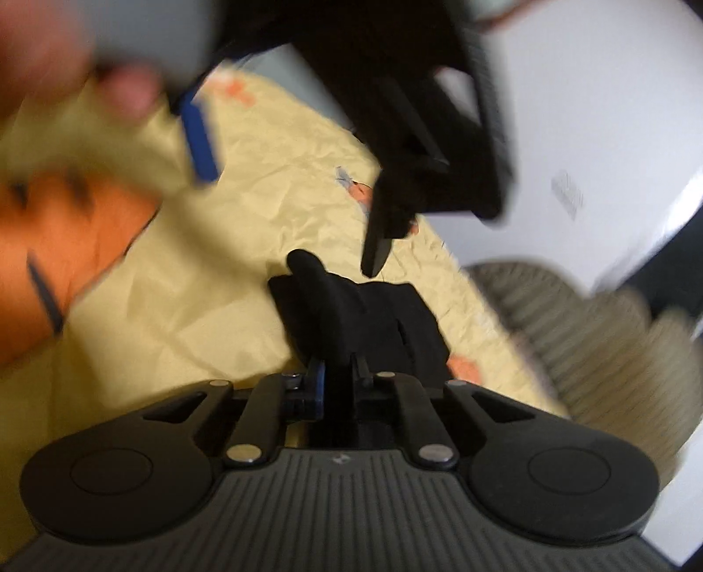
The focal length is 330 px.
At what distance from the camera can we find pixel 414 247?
43.1 centimetres

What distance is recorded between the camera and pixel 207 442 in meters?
0.063

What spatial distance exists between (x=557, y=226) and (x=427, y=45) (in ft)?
4.516

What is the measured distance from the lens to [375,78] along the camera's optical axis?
7.8 centimetres

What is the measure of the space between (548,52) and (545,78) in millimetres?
163

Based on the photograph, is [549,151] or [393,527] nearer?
[393,527]

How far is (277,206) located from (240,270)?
0.079 metres

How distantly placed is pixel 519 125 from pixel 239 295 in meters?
1.435

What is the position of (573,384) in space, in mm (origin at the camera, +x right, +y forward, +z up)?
(1003, 1114, -451)

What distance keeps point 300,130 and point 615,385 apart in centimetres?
155.7

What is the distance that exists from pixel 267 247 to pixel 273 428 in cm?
13.1

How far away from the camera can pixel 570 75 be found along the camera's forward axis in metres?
0.980

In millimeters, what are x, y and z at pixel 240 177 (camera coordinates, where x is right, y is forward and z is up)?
(-69, 204, 70)

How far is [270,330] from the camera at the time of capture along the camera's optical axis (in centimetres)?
14.5

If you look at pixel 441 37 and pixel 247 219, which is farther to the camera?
pixel 247 219

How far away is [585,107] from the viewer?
38.73 inches

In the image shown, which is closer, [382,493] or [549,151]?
[382,493]

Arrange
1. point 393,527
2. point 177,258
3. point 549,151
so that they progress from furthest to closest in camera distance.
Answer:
1. point 549,151
2. point 177,258
3. point 393,527

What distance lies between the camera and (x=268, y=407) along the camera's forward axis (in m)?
0.074

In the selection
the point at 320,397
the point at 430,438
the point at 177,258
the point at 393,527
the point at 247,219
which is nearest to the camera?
the point at 393,527

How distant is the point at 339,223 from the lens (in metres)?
0.283

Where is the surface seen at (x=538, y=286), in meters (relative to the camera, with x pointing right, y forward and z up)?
(0.791, 1.154, -0.021)

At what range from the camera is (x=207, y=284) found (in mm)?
133
